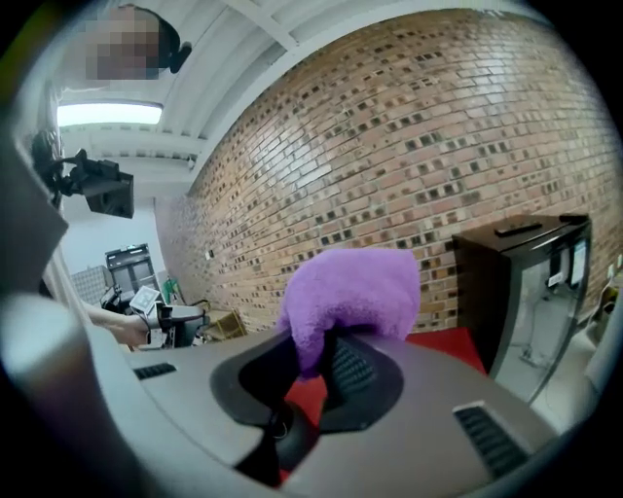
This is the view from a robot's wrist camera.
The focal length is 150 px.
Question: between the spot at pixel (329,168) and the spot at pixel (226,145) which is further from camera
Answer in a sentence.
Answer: In this photo, of the spot at pixel (329,168) and the spot at pixel (226,145), the more distant one is the spot at pixel (226,145).

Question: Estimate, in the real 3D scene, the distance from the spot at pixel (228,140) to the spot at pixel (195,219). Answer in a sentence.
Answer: Taking depth into account, the spot at pixel (228,140) and the spot at pixel (195,219) are 123.5 cm apart.

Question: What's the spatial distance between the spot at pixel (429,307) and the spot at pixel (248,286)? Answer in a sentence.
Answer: The spot at pixel (429,307) and the spot at pixel (248,286) sit about 141.8 cm from each other.

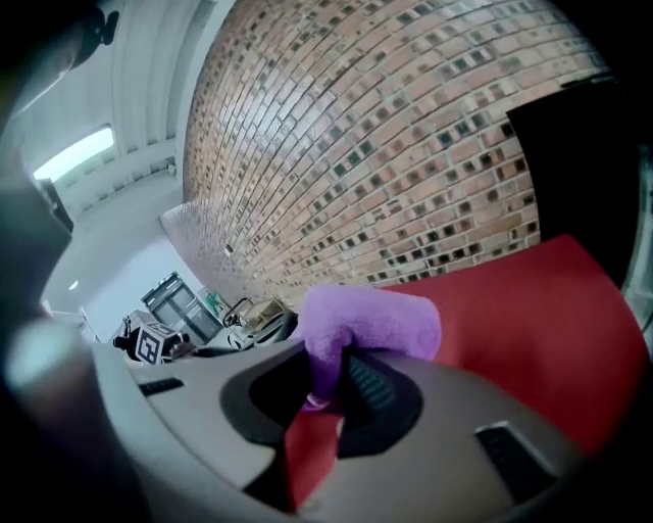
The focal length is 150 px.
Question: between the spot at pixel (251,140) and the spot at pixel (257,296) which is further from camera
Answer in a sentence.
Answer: In this photo, of the spot at pixel (251,140) and the spot at pixel (257,296), the more distant one is the spot at pixel (257,296).

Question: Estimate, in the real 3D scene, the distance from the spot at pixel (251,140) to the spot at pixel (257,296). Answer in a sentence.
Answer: Taking depth into account, the spot at pixel (251,140) and the spot at pixel (257,296) are 189.0 cm apart.

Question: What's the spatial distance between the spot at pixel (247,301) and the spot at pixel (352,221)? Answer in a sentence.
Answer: The spot at pixel (247,301) and the spot at pixel (352,221) sit about 211.6 cm from each other.

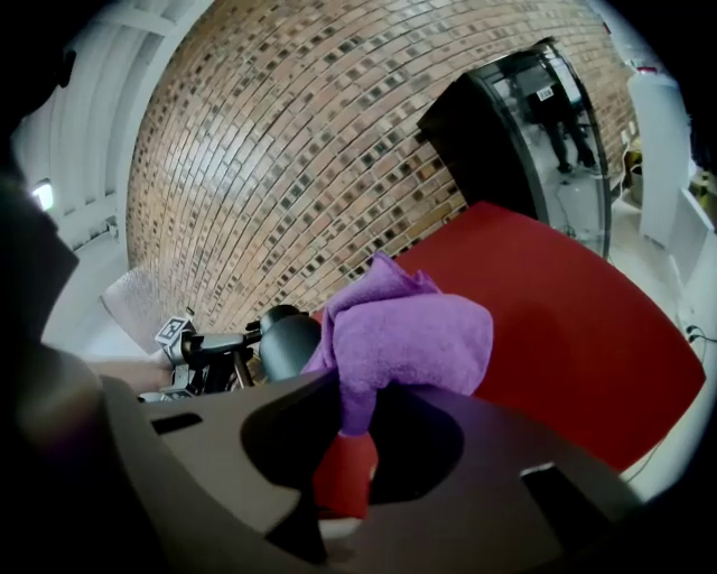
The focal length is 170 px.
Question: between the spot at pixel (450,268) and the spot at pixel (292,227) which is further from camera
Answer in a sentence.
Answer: In this photo, of the spot at pixel (450,268) and the spot at pixel (292,227), the more distant one is the spot at pixel (292,227).

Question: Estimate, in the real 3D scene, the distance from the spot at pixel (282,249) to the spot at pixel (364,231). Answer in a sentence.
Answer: Taking depth into account, the spot at pixel (282,249) and the spot at pixel (364,231) are 43.5 cm apart.

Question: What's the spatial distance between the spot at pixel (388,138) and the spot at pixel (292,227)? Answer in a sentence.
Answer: The spot at pixel (388,138) and the spot at pixel (292,227) sit about 56.7 cm from each other.

